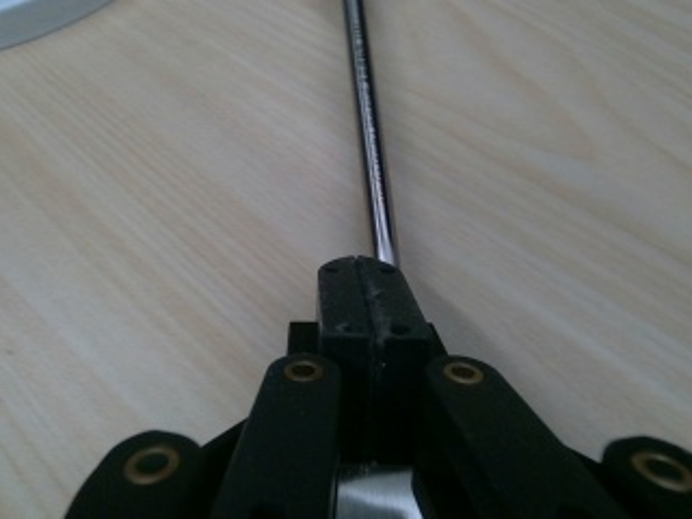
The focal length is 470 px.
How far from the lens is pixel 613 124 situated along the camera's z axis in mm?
140

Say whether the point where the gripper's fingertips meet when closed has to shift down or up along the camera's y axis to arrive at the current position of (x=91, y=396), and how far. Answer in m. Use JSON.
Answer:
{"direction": "down", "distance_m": 0.026}

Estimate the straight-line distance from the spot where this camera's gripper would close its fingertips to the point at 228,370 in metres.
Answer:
0.035

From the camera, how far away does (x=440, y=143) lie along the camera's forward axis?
5.39 inches

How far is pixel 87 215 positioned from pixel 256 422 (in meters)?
0.098

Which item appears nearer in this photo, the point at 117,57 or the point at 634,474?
the point at 634,474

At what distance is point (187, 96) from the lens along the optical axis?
0.141 m

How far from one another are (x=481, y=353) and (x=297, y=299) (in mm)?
48

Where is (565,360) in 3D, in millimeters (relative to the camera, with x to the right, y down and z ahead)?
(53, 25, 119)

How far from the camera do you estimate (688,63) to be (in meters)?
0.146

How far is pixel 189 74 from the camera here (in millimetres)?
143

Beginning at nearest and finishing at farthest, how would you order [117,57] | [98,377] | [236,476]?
[236,476] < [98,377] < [117,57]

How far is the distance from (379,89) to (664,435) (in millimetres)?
115

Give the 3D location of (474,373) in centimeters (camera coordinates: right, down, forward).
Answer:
(1.9, 1.7, 7.3)

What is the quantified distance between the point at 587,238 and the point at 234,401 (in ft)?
0.330

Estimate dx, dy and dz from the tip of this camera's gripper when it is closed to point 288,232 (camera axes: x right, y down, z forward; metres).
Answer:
(-0.015, -0.016, 0.015)

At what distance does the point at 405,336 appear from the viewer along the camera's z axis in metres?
0.074

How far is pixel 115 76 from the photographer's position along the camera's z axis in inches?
5.61

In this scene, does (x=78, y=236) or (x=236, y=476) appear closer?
(x=236, y=476)

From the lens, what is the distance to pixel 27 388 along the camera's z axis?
113mm

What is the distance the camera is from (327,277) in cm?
9.1

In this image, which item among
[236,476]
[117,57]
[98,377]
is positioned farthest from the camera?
[117,57]

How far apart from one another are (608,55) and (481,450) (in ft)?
0.454

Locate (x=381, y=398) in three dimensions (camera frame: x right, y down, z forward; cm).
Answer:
(0.6, 2.2, 7.6)

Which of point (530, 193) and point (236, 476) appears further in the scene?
point (530, 193)

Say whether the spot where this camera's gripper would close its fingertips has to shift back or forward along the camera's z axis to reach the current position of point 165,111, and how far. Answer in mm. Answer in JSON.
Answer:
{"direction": "forward", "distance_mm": 26}
